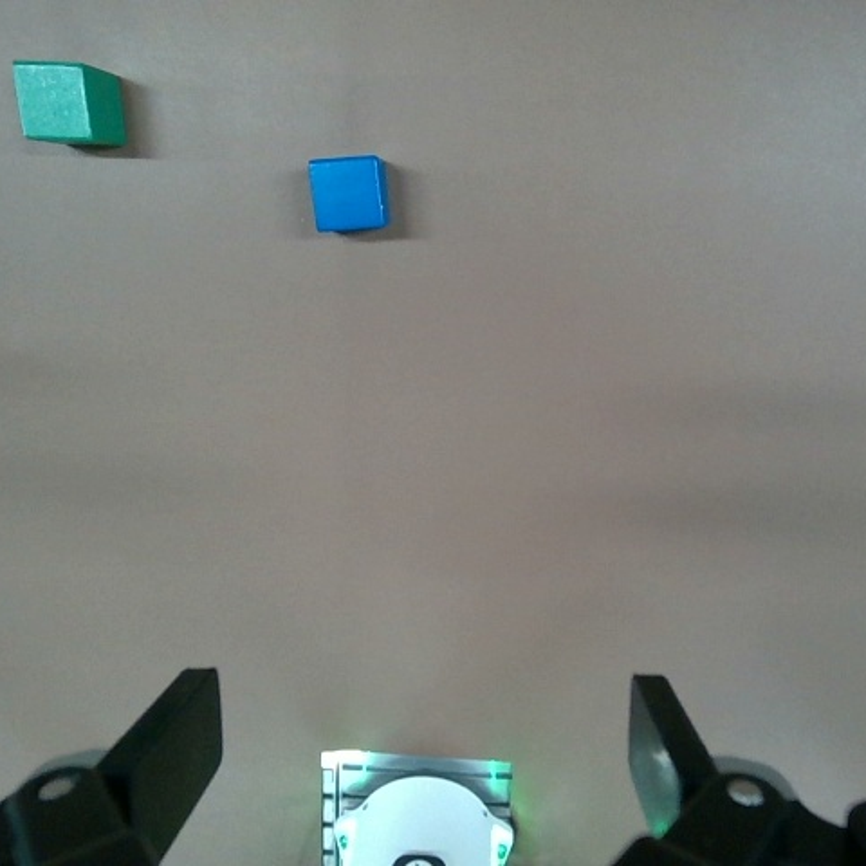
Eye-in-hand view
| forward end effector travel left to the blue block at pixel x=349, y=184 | 14.3 inches |
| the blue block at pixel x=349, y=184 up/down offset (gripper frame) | 7.9 inches up |
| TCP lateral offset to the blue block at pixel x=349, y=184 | 3.1 inches left |
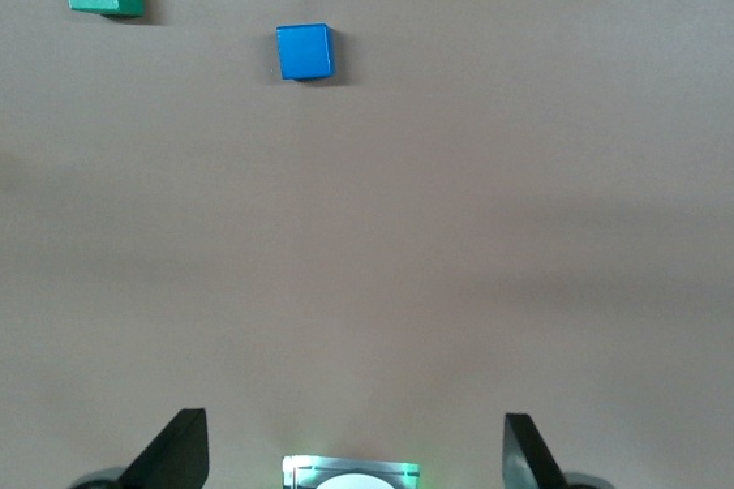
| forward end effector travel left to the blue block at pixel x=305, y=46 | 14.3 inches |
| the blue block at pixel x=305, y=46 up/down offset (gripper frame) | 8.4 inches up |
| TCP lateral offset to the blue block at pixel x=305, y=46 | 2.9 inches left |
